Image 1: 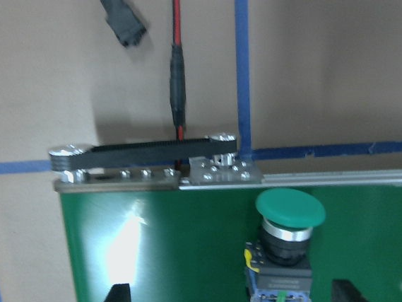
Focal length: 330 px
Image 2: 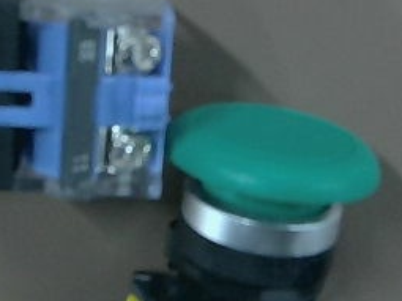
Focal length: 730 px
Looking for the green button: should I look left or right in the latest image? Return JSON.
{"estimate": "right"}
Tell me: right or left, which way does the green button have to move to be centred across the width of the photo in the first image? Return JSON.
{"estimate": "left"}
